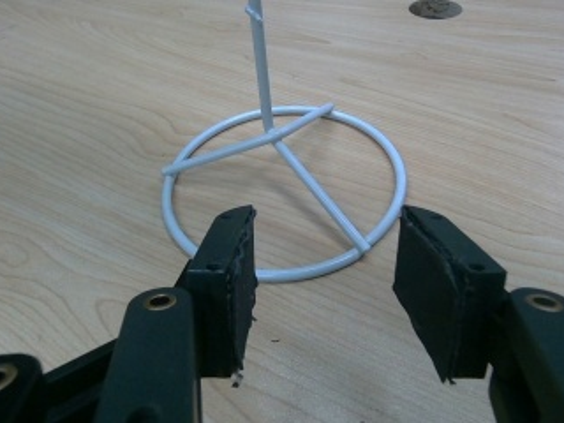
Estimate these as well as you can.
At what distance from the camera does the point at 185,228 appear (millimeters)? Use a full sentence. The estimated depth of the point at 185,228 from the camera is 200 mm.
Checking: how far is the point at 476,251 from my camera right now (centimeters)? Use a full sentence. The point at 476,251 appears at a camera distance of 7.7 cm.
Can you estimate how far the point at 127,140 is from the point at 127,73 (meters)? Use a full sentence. A straight line from the point at 127,73 to the point at 127,140 would be 0.097 m long.
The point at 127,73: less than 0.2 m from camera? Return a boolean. false
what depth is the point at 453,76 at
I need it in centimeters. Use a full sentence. The camera sees the point at 453,76 at a depth of 27.5 cm.
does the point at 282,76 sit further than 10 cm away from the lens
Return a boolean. true
